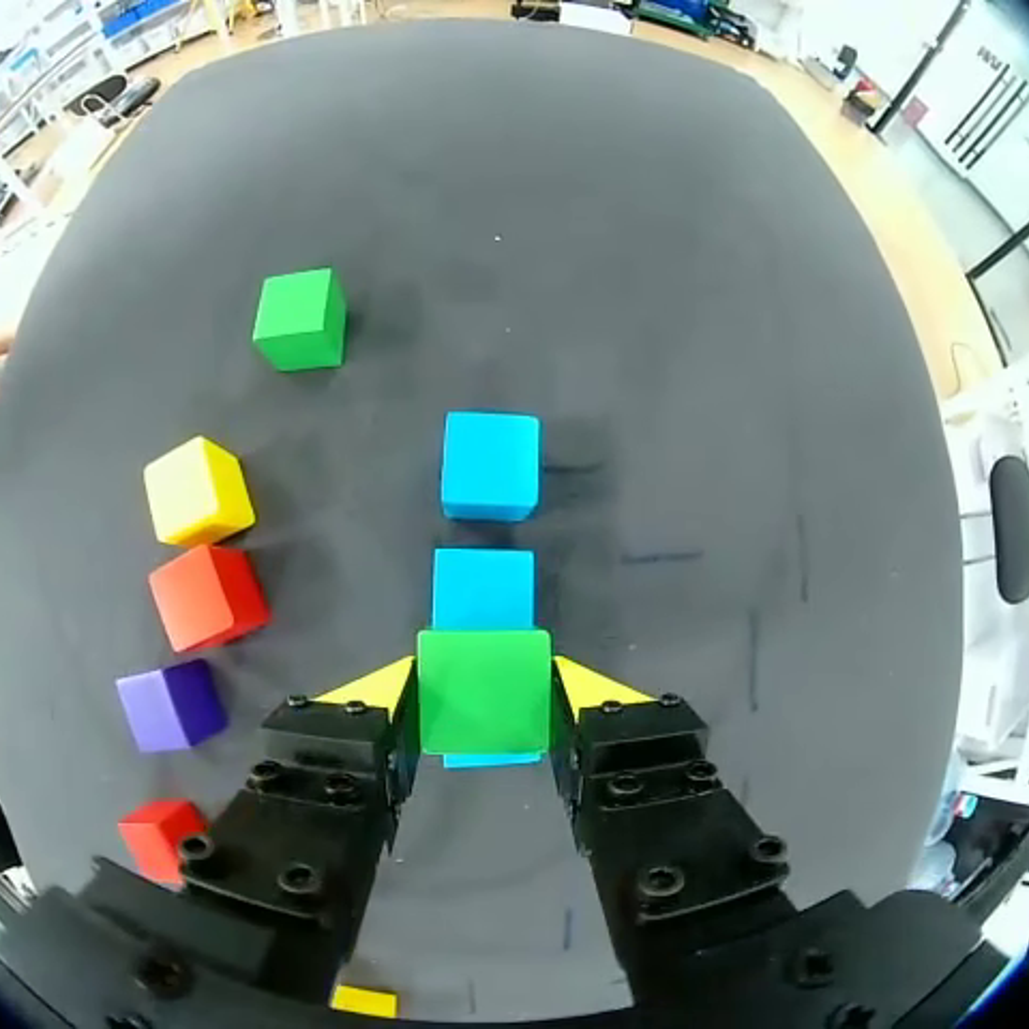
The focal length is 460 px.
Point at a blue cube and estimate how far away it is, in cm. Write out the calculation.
Pixel: (489, 483)
Edge pixels: (444, 465), (539, 469)
Span in pixels = √((539 - 444)² + (469 - 465)²) = 95 px
Actual span ≈ 2.9 cm
Distance = focal length × actual span / span in pixels = 460 × 2.9 / 95 = 14.0 cm
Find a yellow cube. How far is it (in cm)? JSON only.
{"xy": [198, 494], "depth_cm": 13.1}
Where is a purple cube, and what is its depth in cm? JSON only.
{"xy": [174, 708], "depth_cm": 11.5}
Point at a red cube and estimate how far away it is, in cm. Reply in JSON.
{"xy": [209, 594], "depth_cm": 12.5}
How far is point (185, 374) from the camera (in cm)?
16.9
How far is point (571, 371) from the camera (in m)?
0.182
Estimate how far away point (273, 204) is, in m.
0.192
